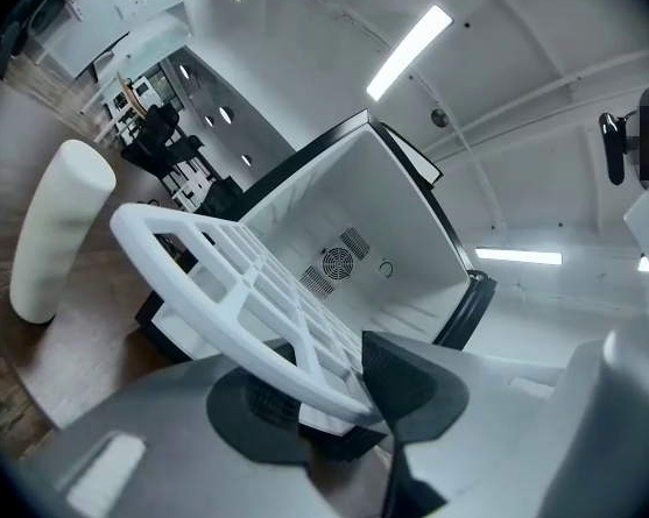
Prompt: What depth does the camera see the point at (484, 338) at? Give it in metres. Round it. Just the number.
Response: 2.09

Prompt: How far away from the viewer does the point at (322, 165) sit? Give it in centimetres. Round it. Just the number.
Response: 24

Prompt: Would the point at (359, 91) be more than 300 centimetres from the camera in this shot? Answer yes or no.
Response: No

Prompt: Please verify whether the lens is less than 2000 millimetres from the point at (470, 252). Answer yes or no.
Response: No

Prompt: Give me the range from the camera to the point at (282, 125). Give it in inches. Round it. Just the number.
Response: 91

